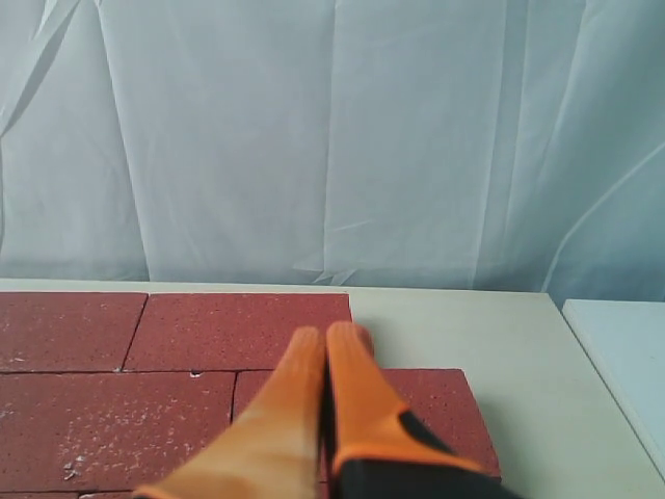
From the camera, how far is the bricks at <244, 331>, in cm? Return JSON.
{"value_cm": 56.5}
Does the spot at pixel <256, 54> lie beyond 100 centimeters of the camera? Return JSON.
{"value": false}
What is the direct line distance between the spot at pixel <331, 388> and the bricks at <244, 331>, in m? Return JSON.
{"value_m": 0.486}
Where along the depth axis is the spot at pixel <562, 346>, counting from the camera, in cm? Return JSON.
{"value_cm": 64.4}
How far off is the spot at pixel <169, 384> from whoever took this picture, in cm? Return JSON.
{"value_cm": 50.1}
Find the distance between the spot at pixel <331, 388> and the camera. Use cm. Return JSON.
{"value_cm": 9.6}
